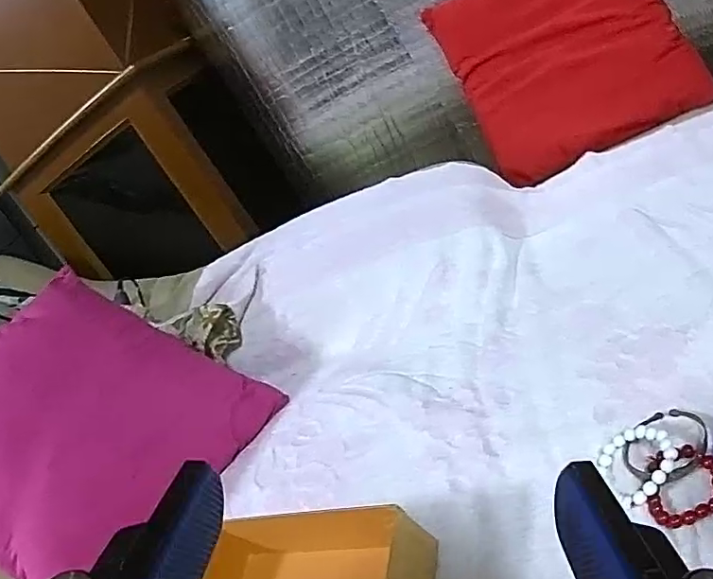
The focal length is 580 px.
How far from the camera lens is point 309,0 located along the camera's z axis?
100.6cm

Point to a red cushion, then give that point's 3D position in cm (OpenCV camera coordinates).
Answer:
(565,48), at (33.5, -39.6, 84.6)

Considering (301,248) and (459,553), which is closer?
(459,553)

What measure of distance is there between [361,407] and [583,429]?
0.246m

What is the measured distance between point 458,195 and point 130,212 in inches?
26.54

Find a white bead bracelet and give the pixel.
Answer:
(641,460)

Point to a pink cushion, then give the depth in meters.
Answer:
[73, 419], 0.585 meters

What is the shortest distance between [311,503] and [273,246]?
0.462m

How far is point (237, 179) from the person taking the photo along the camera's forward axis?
1.105m

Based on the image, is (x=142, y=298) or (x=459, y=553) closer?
(x=459, y=553)

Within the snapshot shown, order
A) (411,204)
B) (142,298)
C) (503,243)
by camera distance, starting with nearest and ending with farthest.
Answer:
(503,243) < (411,204) < (142,298)

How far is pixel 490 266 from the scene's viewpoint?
0.654 metres

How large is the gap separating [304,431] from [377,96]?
739 millimetres

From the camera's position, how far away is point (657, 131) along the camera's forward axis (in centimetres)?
71.4

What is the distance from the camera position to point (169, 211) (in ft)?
3.531

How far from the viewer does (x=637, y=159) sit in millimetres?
680

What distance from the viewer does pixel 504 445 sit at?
0.443 m

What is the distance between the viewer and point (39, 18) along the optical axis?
87.0cm

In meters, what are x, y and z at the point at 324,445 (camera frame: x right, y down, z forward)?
(-0.033, 0.158, 0.576)

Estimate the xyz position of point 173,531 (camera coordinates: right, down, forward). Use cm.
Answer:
(-3.2, 4.1, 9.0)
